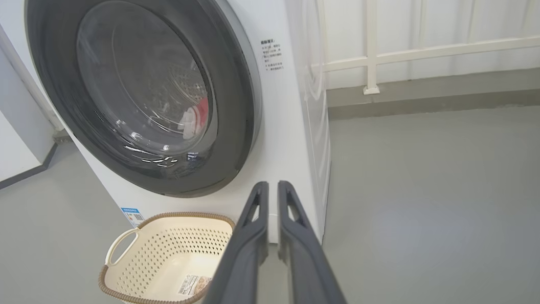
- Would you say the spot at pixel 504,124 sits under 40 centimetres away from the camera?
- no
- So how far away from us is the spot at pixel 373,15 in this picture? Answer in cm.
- around 93.0 centimetres
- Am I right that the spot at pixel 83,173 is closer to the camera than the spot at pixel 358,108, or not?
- no
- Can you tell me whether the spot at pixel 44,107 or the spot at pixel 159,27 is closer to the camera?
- the spot at pixel 159,27
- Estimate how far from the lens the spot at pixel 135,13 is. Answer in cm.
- around 38.6 centimetres
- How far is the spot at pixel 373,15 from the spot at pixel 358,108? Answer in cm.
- around 35.5 centimetres
